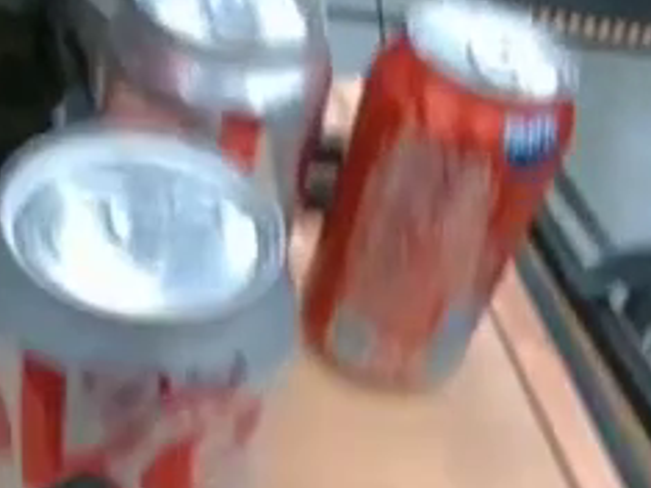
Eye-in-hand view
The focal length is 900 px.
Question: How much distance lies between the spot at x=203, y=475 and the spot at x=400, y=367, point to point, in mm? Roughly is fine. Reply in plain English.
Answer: The distance from the spot at x=203, y=475 to the spot at x=400, y=367 is 139 mm.

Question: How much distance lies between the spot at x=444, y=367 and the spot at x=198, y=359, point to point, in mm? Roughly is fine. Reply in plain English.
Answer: The distance from the spot at x=444, y=367 to the spot at x=198, y=359 is 171 mm.

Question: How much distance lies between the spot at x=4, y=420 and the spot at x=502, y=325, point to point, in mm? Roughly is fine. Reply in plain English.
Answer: The distance from the spot at x=4, y=420 to the spot at x=502, y=325 is 234 mm.

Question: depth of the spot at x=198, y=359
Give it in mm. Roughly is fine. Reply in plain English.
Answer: The z-distance from the camera to the spot at x=198, y=359 is 167 mm.

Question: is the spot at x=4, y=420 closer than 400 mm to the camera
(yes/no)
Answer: yes

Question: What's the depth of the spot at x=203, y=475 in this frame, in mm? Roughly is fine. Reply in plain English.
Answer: The camera's distance to the spot at x=203, y=475 comes out to 187 mm.

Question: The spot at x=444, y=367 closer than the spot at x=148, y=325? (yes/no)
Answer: no

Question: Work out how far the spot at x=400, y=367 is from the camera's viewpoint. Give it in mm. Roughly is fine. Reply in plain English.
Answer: The depth of the spot at x=400, y=367 is 315 mm.

